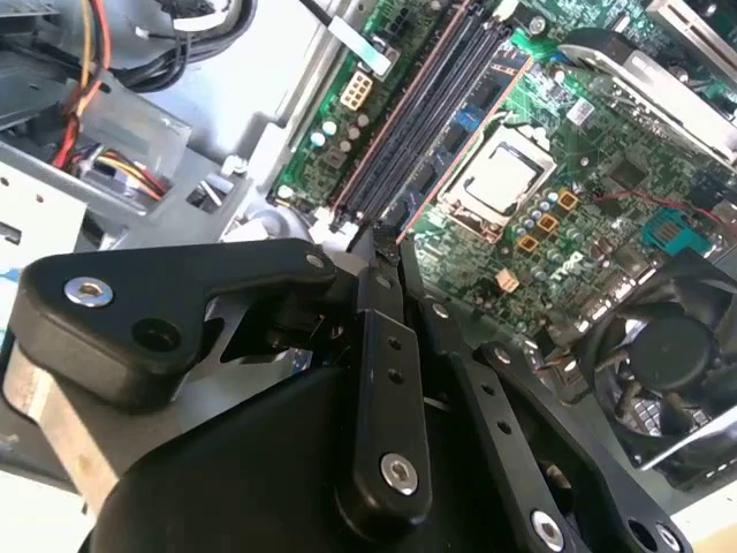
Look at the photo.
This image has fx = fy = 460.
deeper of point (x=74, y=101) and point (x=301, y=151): point (x=301, y=151)
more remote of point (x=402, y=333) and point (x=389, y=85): point (x=389, y=85)
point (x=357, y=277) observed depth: 125 millimetres
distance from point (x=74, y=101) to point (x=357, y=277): 190 millimetres
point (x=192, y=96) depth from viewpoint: 282 millimetres
